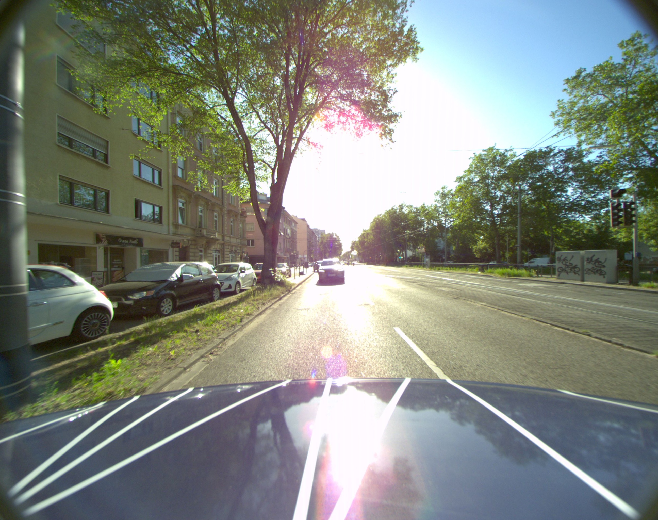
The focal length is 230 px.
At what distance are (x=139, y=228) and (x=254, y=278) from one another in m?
8.88

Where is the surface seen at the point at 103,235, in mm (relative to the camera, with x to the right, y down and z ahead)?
(-12385, -1493, 12649)

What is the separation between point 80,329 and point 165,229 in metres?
15.6

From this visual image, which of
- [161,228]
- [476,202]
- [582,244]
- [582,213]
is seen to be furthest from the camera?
[476,202]

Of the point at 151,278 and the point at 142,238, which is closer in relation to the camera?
the point at 151,278

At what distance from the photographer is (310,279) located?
19.9m

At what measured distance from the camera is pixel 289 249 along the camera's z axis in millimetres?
57998

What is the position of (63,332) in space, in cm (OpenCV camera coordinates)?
(-460, 121, 398)

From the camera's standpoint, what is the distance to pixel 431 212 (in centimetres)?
5161

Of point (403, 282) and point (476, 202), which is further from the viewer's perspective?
point (476, 202)

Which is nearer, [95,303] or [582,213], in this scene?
[95,303]

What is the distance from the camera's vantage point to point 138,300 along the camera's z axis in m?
5.82

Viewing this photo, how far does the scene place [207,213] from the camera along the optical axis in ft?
74.5

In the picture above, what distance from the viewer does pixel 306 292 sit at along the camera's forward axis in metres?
12.4

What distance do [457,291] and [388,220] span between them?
204 feet

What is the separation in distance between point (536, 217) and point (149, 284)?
38.9 metres

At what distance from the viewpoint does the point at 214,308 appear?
7804mm

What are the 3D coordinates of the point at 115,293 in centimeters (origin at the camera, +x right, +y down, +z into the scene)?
(-530, 77, 571)

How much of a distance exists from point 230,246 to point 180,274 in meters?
21.4

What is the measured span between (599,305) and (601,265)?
7.43m

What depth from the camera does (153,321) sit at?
6.00 m

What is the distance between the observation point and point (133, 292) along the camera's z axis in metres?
5.79

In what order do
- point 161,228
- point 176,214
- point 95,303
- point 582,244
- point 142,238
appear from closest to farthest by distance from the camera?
point 95,303
point 142,238
point 161,228
point 176,214
point 582,244
